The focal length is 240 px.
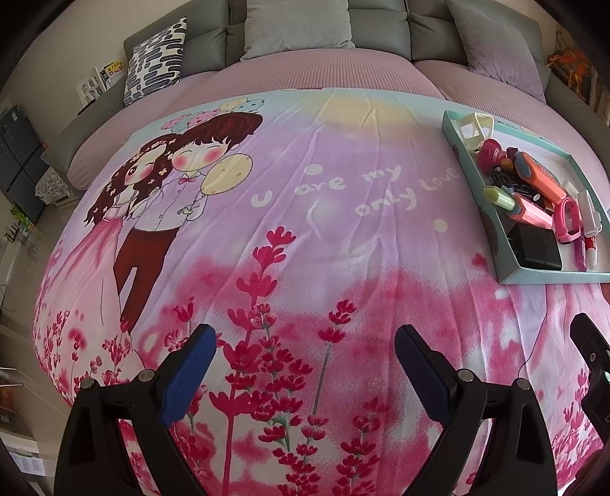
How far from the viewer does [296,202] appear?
20.3cm

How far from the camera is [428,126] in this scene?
0.242 metres

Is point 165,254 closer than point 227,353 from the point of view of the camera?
No

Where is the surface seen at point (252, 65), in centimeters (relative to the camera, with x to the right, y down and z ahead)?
(-15.5, -59.5, 50.9)

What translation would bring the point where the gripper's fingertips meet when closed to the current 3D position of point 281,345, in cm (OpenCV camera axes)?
(-1.4, 1.8, 1.3)

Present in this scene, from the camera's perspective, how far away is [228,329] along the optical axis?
153mm

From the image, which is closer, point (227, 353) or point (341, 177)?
point (227, 353)

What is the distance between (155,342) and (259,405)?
0.099 metres

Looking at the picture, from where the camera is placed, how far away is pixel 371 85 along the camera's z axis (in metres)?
0.354

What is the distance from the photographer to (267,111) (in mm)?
299

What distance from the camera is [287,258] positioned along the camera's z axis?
0.576ft

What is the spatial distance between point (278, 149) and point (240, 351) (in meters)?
0.214

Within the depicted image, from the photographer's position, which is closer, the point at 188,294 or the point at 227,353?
the point at 227,353

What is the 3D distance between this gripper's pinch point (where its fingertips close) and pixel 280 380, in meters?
0.040

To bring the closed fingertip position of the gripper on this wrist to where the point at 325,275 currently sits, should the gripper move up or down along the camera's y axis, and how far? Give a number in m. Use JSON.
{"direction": "up", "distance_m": 0.026}

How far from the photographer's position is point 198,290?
0.171m

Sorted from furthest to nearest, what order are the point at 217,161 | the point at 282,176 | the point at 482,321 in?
the point at 217,161, the point at 282,176, the point at 482,321

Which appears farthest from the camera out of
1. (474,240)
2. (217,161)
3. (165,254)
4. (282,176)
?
(217,161)

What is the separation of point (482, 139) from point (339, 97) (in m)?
0.226

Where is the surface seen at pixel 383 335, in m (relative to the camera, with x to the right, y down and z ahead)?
(0.051, 0.047, 0.138)

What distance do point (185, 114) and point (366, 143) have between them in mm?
377

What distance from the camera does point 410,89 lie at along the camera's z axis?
346 millimetres

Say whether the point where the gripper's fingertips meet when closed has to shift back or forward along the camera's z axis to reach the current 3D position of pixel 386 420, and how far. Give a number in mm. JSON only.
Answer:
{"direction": "back", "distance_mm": 22}

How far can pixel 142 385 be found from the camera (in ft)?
0.200

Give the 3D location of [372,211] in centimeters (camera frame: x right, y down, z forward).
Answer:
(5.8, -4.4, 18.9)

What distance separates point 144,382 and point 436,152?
0.311 meters

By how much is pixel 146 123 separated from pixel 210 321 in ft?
2.348
